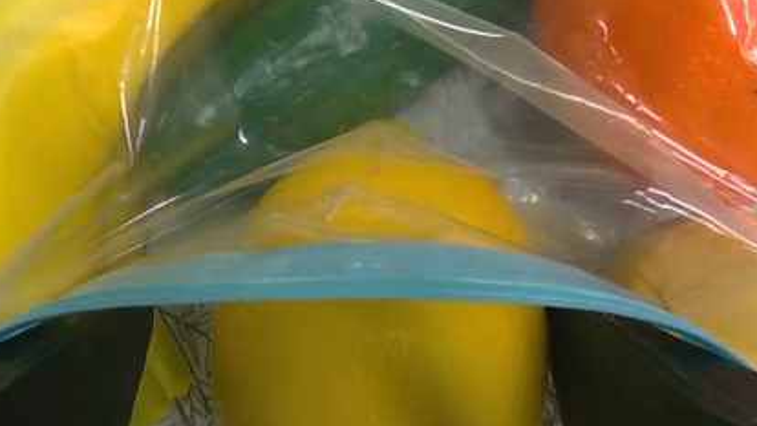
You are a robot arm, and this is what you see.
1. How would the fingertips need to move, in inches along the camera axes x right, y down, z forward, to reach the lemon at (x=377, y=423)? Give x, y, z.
(0.2, 0.7, -1.0)
